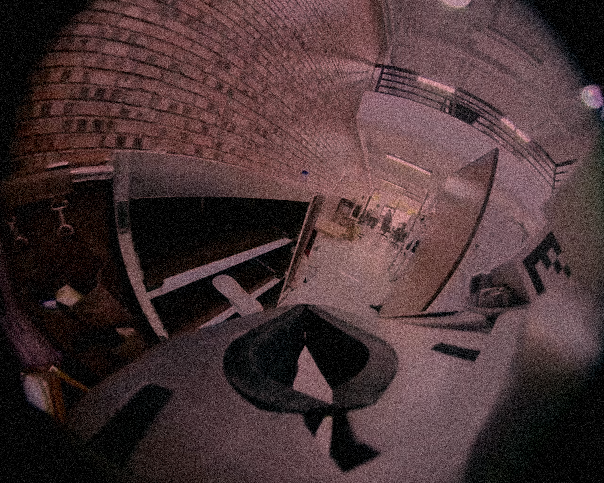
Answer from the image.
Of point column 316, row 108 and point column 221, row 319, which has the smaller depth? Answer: point column 221, row 319
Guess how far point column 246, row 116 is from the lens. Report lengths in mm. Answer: 644 mm
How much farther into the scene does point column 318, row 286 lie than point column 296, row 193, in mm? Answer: 1149 mm
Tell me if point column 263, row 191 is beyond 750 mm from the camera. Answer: no
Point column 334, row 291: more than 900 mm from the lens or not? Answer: yes
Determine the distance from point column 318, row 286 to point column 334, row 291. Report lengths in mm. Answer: 222 mm
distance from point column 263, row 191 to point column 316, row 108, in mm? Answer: 1290 mm
